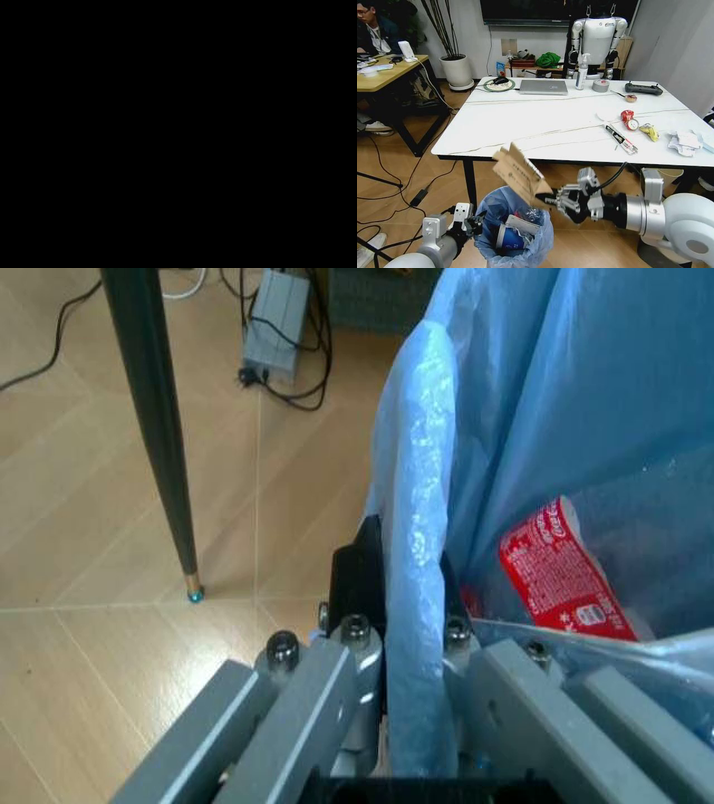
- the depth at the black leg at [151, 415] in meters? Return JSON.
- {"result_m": 0.411}
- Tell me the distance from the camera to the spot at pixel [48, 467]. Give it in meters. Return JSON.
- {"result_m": 0.794}
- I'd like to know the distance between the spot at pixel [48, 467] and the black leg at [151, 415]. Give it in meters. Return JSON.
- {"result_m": 0.591}
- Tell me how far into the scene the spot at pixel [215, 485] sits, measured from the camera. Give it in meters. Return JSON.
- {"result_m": 0.846}
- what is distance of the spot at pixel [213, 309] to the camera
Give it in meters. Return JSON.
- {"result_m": 1.004}
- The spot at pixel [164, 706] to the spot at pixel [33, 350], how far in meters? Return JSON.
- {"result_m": 0.744}
